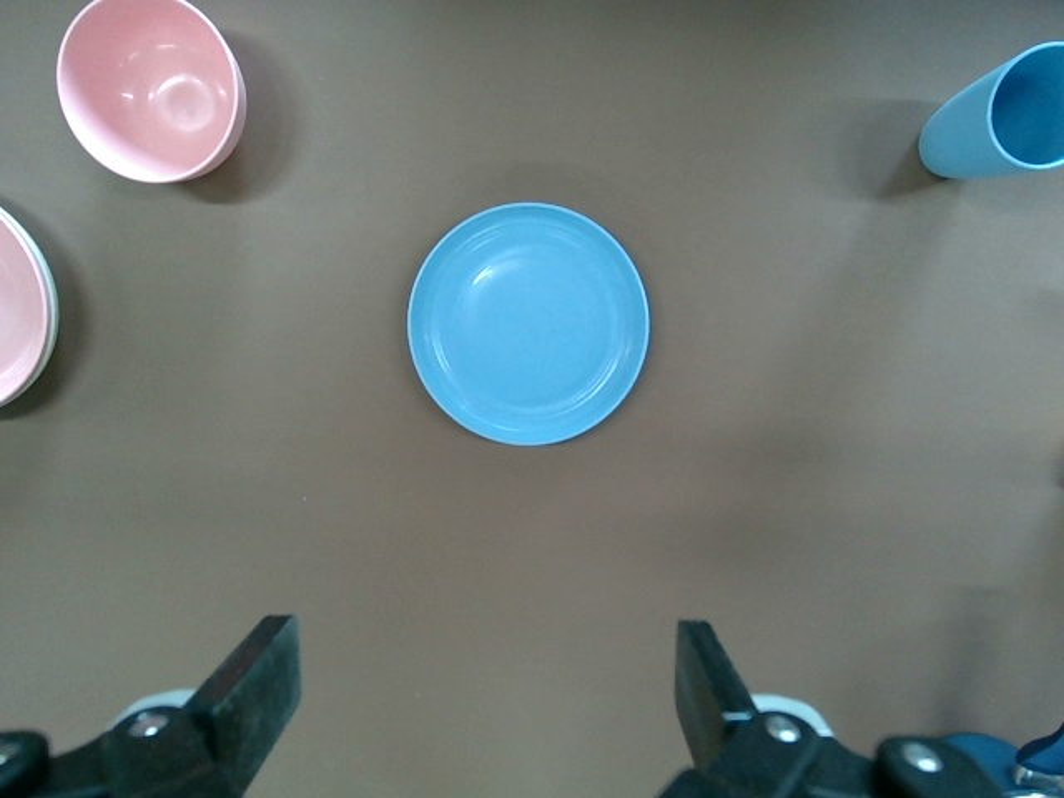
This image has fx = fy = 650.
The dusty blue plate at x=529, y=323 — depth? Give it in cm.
54.8

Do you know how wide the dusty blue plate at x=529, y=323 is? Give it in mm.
202

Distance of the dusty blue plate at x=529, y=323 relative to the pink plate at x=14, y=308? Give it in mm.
444

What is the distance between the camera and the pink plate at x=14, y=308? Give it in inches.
21.6

